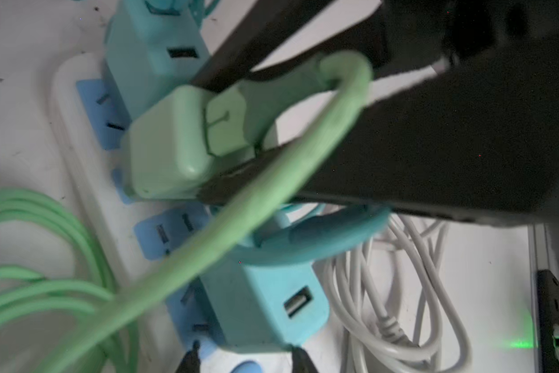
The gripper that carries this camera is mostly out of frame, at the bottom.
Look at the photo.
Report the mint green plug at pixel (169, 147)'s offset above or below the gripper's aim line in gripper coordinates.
0.058 m up
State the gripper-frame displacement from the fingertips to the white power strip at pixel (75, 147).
0.074 m left / 0.044 m up / 0.065 m forward
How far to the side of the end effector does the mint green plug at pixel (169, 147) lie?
0.022 m left
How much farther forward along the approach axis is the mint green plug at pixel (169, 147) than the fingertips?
about 0.025 m
